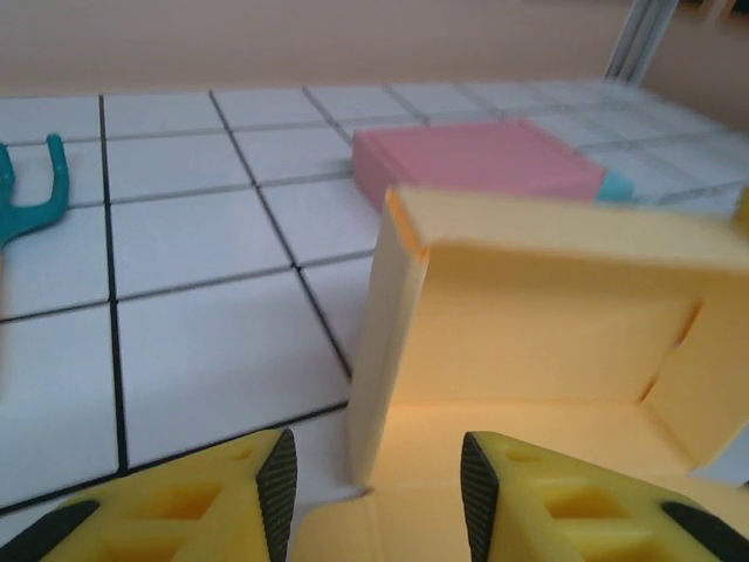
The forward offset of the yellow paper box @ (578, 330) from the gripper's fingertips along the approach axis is 98 millimetres.
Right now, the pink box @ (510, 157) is 287 millimetres from the gripper tips.
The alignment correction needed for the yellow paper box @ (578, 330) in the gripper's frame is 85 millimetres to the right and 32 millimetres down.
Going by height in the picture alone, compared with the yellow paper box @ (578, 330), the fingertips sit lower.
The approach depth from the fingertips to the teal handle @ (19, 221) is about 189 millimetres.
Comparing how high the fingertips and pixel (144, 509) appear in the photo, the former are higher.
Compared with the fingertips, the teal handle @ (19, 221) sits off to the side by 211 millimetres to the left.
